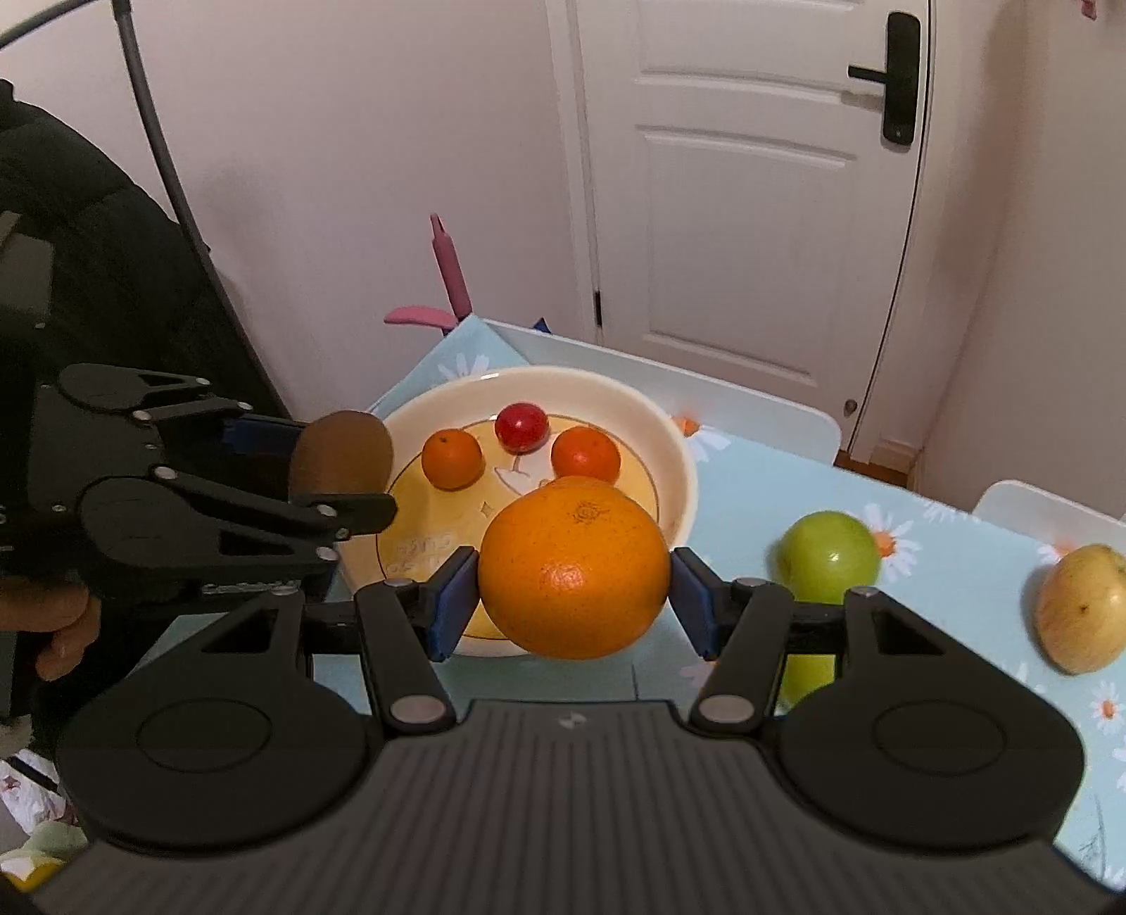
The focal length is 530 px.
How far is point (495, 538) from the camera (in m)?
0.130
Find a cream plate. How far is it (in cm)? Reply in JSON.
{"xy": [676, 451], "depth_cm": 28.6}
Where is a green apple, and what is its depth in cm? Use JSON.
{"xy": [827, 557], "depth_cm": 21.2}
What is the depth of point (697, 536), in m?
0.281
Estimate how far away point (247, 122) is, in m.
0.523
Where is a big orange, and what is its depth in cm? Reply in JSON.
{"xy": [574, 567], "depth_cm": 11.8}
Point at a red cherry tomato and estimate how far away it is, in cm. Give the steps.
Pixel: (521, 426)
Endpoints: (498, 440), (547, 415)
Size in the image = sqrt((547 - 498)^2 + (440 - 415)^2) = 55 px
Physical size: about 3.4 cm
Distance = focal length * physical size / size in the image = 530 * 3.4 / 55 = 32.8 cm
